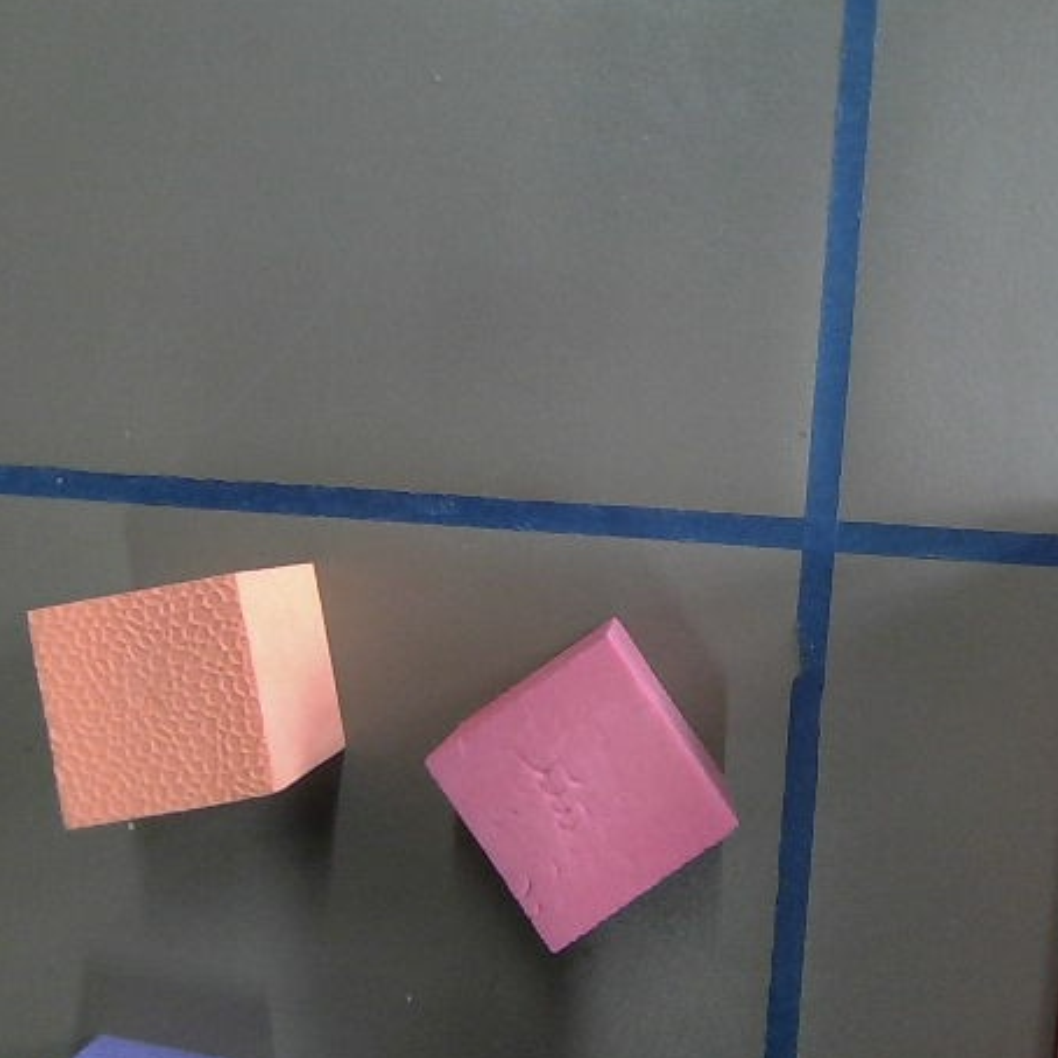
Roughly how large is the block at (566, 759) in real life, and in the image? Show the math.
Actual size: about 6.3 cm
Edge pixels: (517, 686), (652, 885)
Size in pixels = sqrt((652 - 517)^2 + (885 - 686)^2) = 240 px
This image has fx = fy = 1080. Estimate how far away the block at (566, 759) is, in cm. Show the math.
Distance from the camera = focal length * actual size / size in pixels = 1080 * 6.3 / 240 = 28.4 cm
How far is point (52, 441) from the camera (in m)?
0.352
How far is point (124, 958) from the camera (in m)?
0.353
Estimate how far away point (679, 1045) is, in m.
0.342
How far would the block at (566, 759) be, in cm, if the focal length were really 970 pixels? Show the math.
Distance from the camera = focal length * actual size / size in pixels = 970 * 6.3 / 240 = 25.5 cm
